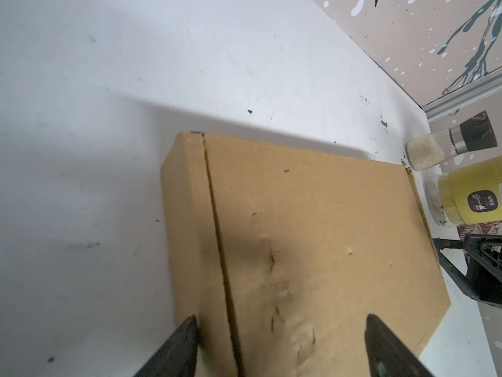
[request] If this photo were mirrored left to right, would the yellow cup end up on the right half?
[reply] No
[request] Nudging the lid so it sits nearer the image's vertical centre line means moving it which way, left or right?
[reply] Left
